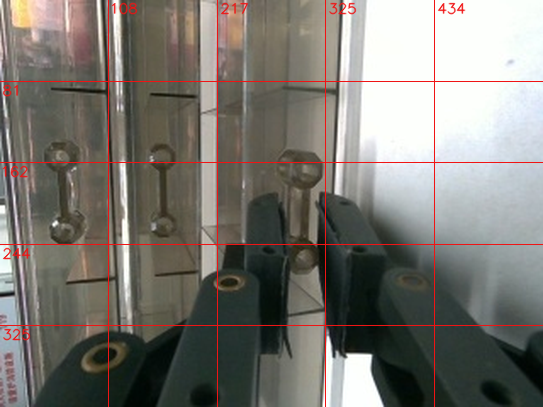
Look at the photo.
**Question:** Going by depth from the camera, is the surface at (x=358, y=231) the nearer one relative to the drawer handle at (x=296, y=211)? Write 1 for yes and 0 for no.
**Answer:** 1

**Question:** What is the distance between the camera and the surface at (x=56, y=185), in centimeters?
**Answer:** 12.9 centimetres

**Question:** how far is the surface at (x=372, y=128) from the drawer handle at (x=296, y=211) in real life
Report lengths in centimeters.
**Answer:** 3.3 centimetres

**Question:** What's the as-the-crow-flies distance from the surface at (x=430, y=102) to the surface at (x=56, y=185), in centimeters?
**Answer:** 12.2 centimetres

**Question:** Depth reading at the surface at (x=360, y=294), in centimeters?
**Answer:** 7.2 centimetres

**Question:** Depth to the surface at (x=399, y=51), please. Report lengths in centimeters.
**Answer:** 9.4 centimetres

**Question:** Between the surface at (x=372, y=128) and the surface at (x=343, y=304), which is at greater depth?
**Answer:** the surface at (x=372, y=128)

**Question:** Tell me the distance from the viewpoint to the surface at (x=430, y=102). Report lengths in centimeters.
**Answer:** 8.5 centimetres

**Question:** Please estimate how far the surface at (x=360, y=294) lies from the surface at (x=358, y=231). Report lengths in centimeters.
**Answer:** 1.4 centimetres

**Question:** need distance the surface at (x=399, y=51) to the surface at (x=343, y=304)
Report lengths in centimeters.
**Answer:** 6.5 centimetres

